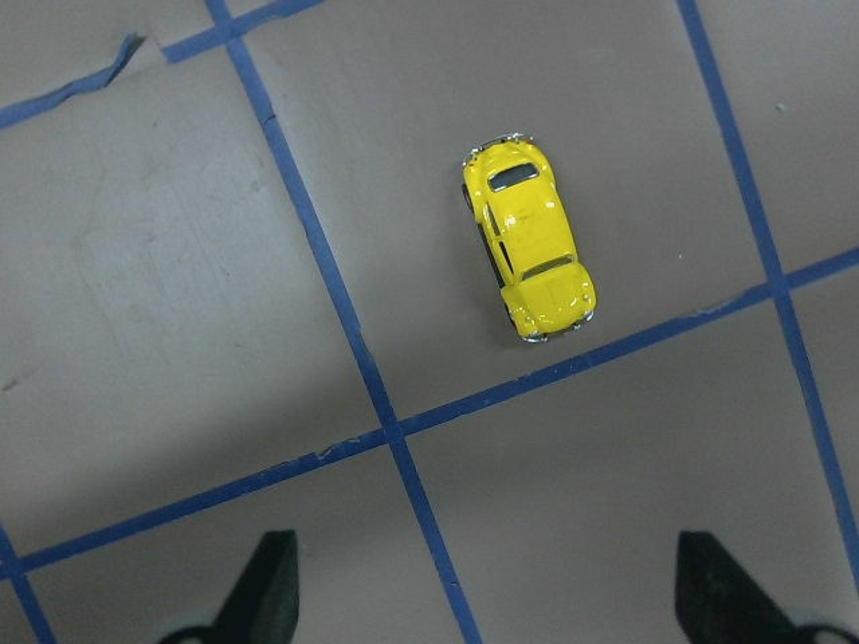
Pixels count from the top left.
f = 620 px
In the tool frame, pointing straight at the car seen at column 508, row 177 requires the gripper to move up.
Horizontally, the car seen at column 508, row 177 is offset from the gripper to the right.
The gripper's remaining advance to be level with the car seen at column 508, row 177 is 0.176 m.
